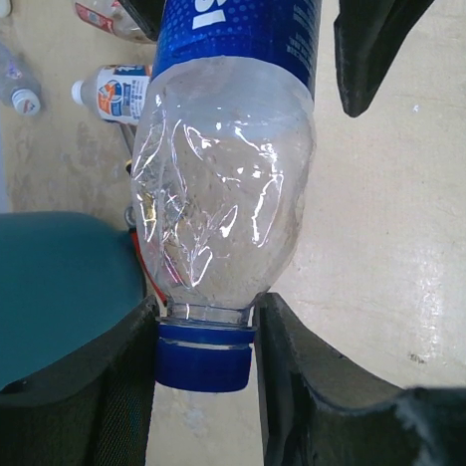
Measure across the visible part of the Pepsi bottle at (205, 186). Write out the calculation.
Real size ≈ 5.1 cm
Opposite edges: (131, 183), (303, 192)
Size in pixels = √((303 − 131)² + (192 − 183)²) = 172 px
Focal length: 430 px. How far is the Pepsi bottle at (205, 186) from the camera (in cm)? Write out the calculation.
Depth = focal length × real size ÷ size in pixels = 430 × 5.1 ÷ 172 = 12.8 cm
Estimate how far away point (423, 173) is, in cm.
38.4
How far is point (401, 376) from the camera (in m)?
0.418
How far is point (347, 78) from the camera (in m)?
0.130
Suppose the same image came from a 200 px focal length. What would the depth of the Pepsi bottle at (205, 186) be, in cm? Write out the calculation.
Depth = focal length × real size ÷ size in pixels = 200 × 5.1 ÷ 172 = 5.9 cm
